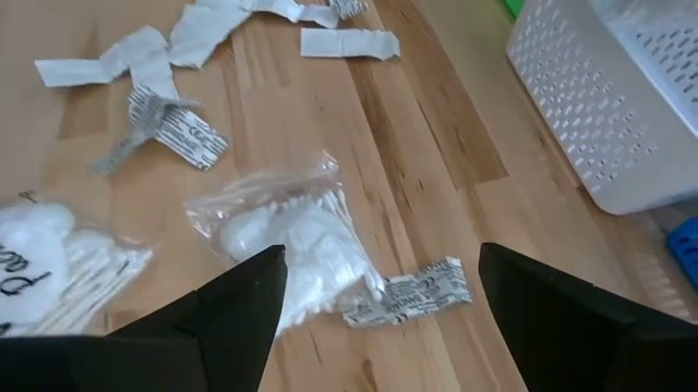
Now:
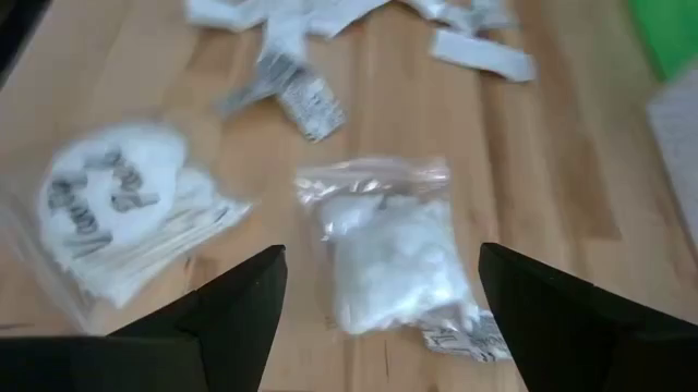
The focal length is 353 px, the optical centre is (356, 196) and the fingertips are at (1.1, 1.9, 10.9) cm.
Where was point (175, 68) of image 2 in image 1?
[47, 138]
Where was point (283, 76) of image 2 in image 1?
[156, 117]
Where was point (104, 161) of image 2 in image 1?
out of view
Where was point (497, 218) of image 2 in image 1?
[391, 189]
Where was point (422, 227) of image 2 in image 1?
[314, 220]
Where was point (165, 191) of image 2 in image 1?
[55, 262]
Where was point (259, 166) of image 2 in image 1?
[154, 209]
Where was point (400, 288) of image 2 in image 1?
[304, 282]
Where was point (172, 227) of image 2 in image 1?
[75, 292]
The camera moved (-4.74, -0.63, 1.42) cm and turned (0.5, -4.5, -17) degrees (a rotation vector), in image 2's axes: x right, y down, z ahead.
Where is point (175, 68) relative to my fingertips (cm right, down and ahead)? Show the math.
In image 1: (47, 138)
Lens distortion: small
Corrected for the turn = (47, 138) rotated by (-0.5, 4.5, 17) degrees = (121, 66)
Parallax in x = 121 - 175 = -54 px
Pixels from centre = 121 - 356 = -235 px
Depth = (focal length · move right - pixels from centre · move ahead) / parallax = (353 · (-4.74) - (-235) · 1.42) / (-54) = (-1673.22 - (-333.7)) / (-54) = -1339.52 / (-54) = 24.8 cm
Right of the camera ≈ -12.9 cm
Down from the camera ≈ -9.1 cm
From the fingertips = (right, down, depth) - fingertips = (-12.9, -9.1, 24.8) - (1.1, 1.9, 10.9) = (-14.0, -11.0, 13.9) cm
If I closed now, would that point be between the fingertips? no
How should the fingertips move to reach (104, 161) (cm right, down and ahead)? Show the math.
In image 1: out of view, so can't triangulate
Estimated depth ≈ 17.2 cm
Right of the camera = (x - centre x) · depth / focal length = (104 - 356) · 17.2 / 353 = -12.3 cm
Down from the camera = (y - centre y) · depth / focal length = (161 - 196) · 17.2 / 353 = -1.7 cm
From the fingertips = (right, down, depth) - fingertips = (-12.3, -1.7, 17.2) - (1.1, 1.9, 10.9) = (-13.4, -3.6, 6.3) cm
If I closed now, would that point be between the fingertips? no
